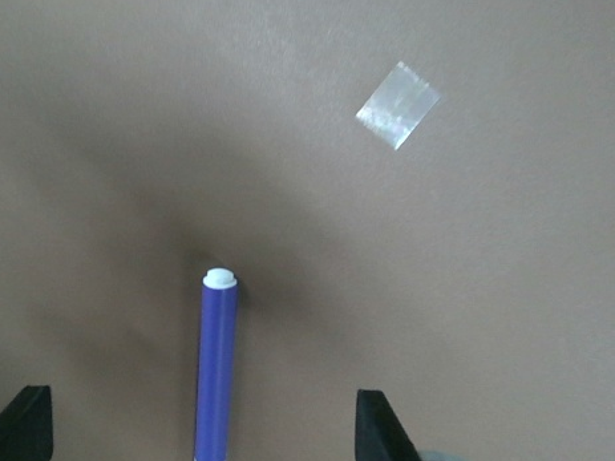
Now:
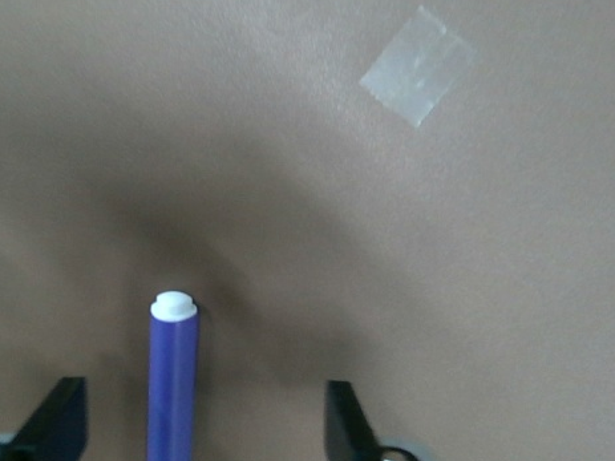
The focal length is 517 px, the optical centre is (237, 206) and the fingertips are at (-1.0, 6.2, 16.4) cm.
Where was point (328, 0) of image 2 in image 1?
[333, 57]
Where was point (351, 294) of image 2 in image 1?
[344, 287]
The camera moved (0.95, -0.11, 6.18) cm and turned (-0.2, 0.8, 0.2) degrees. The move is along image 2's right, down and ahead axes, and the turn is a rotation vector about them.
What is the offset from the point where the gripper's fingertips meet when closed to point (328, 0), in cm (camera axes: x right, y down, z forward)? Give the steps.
Same point in image 1: (333, 57)
Lens distortion: small
Without the rotation = (333, 57) rotated by (0.2, -0.8, -0.2) degrees = (325, 55)
Shift in y = 55 − 0 = 55 px
Pixels from centre = 55 − 206 = -151 px
Depth = (focal length × move down − pixels from centre × move ahead) ÷ shift = (517 × (-0.11) − (-151) × 6.18) ÷ 55 = (-56.87 − (-933.18)) ÷ 55 = 876.31 ÷ 55 = 15.9 cm
Right of the camera = (x − centre x) × depth ÷ focal length = (328 − 237) × 15.9 ÷ 517 = 2.8 cm
Down from the camera = (y − centre y) × depth ÷ focal length = (0 − 206) × 15.9 ÷ 517 = -6.3 cm
From the fingertips = (right, down, depth) − fingertips = (2.8, -6.3, 15.9) − (-1.0, 6.2, 16.4) = (3.8, -12.5, -0.5) cm
Between the fingers? no
